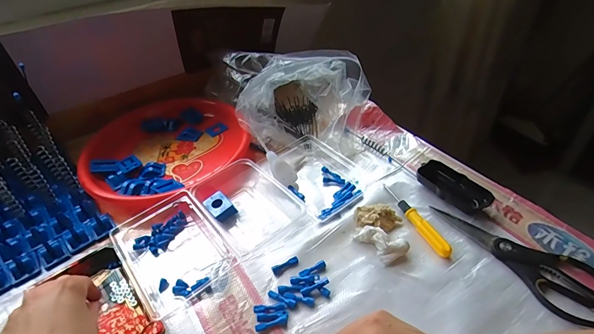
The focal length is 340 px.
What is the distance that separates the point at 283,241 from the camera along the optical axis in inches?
18.80

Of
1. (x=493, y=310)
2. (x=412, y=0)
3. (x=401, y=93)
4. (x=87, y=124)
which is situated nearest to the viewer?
(x=493, y=310)

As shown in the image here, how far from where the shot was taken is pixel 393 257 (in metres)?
0.440

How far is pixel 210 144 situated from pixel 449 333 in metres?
0.502

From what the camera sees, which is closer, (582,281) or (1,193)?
(582,281)

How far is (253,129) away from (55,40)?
446mm

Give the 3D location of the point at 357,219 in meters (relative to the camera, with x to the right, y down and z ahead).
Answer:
(0.087, 0.075, 0.485)

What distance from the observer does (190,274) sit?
0.449m

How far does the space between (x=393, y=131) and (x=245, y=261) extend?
0.381 m

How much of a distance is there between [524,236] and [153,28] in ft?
2.575

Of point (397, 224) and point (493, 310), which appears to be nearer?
point (493, 310)

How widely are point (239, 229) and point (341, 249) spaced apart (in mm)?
153

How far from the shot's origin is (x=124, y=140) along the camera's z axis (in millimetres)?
670

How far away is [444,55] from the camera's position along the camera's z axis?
1.363 metres

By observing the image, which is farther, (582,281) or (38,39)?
(38,39)

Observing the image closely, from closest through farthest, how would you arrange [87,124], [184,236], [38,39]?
[184,236] → [38,39] → [87,124]

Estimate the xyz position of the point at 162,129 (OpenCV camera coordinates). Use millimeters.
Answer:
(-280, -77, 701)

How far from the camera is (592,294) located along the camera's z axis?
1.279 ft

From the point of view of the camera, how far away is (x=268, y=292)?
42.0cm

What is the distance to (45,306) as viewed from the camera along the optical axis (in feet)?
0.937

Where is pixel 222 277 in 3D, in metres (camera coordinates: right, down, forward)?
(-0.097, 0.144, 0.438)

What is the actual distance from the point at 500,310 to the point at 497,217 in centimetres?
14.9

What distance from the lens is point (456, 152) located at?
1.724 m
